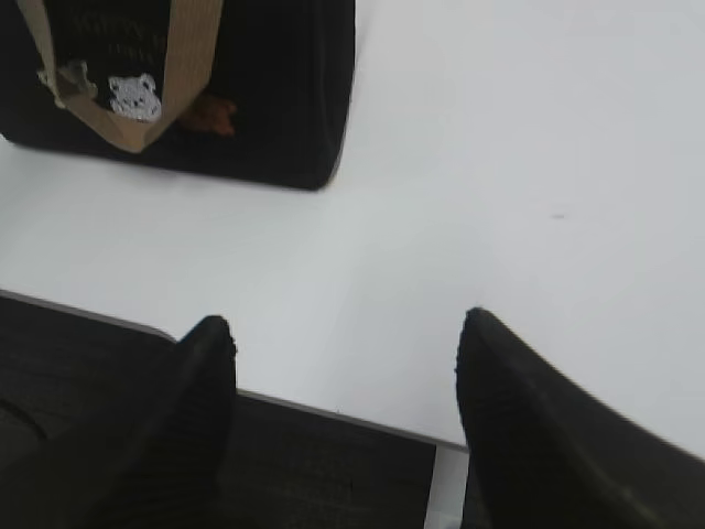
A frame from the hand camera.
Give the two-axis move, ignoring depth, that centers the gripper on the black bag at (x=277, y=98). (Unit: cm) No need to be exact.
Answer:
left by 4, up by 2
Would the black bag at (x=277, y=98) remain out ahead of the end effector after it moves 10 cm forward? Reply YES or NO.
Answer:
YES
